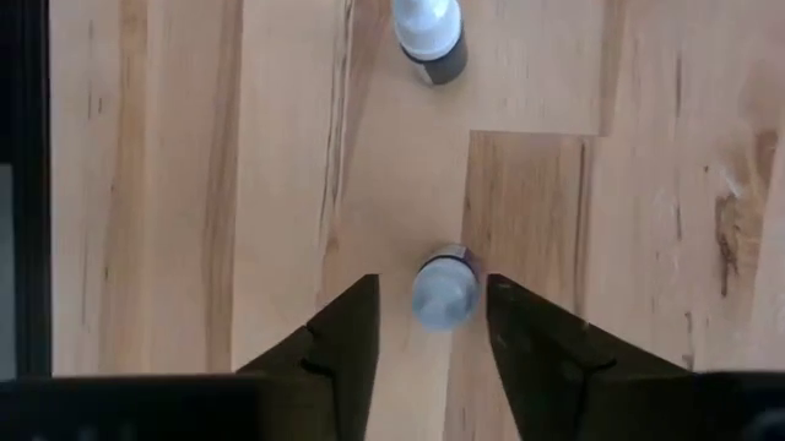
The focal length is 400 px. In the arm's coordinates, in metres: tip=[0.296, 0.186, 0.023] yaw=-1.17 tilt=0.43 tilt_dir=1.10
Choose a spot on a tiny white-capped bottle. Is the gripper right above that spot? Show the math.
Tiny white-capped bottle: pixel (445, 300)
Spot straight below the gripper: (433, 289)
Offset right in the image ≈ 0.004 m
Offset up in the image ≈ -0.001 m
Image right, in the arm's axes = (cos(yaw), sin(yaw)) = (cos(-1.17), sin(-1.17)) = (0.390, -0.921)
Image up, in the arm's axes = (-sin(yaw), cos(yaw)) = (0.921, 0.390)
Move = offset right × image right + offset up × image up = 0.004 × (0.390, -0.921) + (-0.001) × (0.921, 0.390) = (0.001, -0.004) m
Goal = tip + move = (0.296, 0.186) + (0.001, -0.004) = (0.297, 0.182) m
Distance to move = √(0.001² + (-0.004)²) = 0.004 m
Lined up (within 0.02 m)? 0.004 < 0.02, so yes
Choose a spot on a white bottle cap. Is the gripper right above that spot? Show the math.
White bottle cap: pixel (421, 41)
Spot straight below the gripper: (433, 289)
Offset right in the image ≈ -0.002 m
Offset up in the image ≈ 0.065 m
Image right, in the arm's axes = (cos(yaw), sin(yaw)) = (cos(-1.17), sin(-1.17)) = (0.390, -0.921)
Image up, in the arm's axes = (-sin(yaw), cos(yaw)) = (0.921, 0.390)
Move = offset right × image right + offset up × image up = -0.002 × (0.390, -0.921) + 0.065 × (0.921, 0.390) = (0.059, 0.027) m
Goal = tip + move = (0.296, 0.186) + (0.059, 0.027) = (0.355, 0.213) m
Distance to move = √(0.059² + 0.027²) = 0.065 m
Lined up (within 0.02 m)? 0.065 ≥ 0.02, so no
